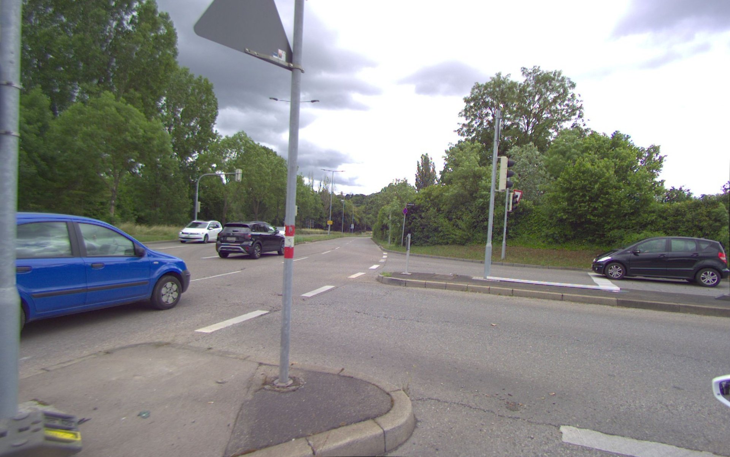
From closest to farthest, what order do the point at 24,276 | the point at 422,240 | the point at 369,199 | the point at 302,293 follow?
the point at 24,276, the point at 302,293, the point at 422,240, the point at 369,199

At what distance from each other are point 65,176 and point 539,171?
1402 inches

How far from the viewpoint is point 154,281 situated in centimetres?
620

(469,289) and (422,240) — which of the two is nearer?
(469,289)

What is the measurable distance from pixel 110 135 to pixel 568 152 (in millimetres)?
30052

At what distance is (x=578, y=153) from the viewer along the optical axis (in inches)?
738

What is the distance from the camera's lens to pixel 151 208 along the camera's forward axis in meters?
49.5

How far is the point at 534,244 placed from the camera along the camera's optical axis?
19421 millimetres

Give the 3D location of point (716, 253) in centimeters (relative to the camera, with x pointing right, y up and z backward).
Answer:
(1156, -69, -1240)

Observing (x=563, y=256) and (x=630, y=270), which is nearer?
(x=630, y=270)

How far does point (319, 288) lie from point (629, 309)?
6.27 metres

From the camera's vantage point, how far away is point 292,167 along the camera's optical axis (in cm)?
313

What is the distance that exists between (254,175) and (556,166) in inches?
1260

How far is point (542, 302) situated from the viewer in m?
7.58

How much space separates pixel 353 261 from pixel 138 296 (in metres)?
10.3

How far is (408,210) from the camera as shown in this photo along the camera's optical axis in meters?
25.6

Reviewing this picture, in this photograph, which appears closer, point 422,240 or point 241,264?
point 241,264

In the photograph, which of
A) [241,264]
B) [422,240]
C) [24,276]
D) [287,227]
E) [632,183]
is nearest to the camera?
[287,227]

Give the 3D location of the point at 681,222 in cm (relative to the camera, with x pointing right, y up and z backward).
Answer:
(1334, 35, -1592)

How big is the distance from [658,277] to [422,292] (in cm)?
1105

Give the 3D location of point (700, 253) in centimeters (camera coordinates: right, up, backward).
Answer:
(1107, -72, -1245)

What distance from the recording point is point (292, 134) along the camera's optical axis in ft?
9.60

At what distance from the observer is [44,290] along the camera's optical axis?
185 inches
